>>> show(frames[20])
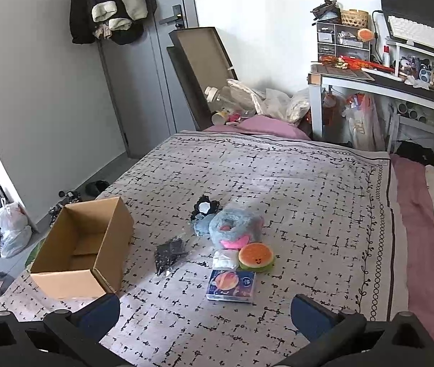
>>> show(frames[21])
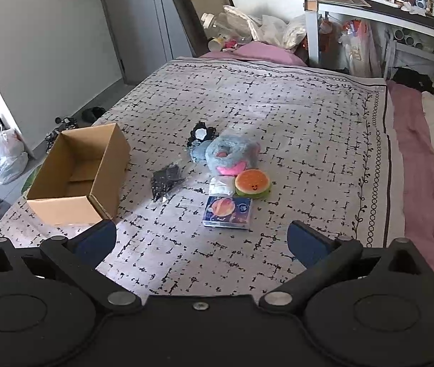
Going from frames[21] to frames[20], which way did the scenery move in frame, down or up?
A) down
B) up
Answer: A)
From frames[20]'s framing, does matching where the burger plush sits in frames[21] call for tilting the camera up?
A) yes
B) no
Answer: B)
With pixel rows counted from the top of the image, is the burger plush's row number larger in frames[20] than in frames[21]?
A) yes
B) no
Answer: A)
